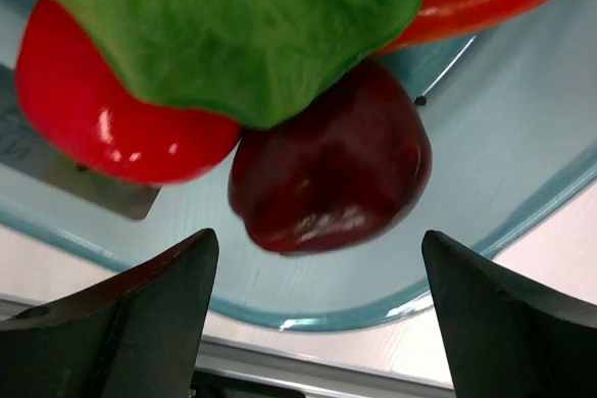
(1) what's the side-to-side gap from the fingers to the green leaf
In cm, please. Just the number. Positive means left.
Solution: +1.9
(2) How far do the arm's fingertips sit from the food seen at (320, 183) (cm)? Just the number.
Solution: 2.5
(3) How far ahead along the tool axis is the green leaf from the TCP (cm)? Just the number.
Solution: 0.5
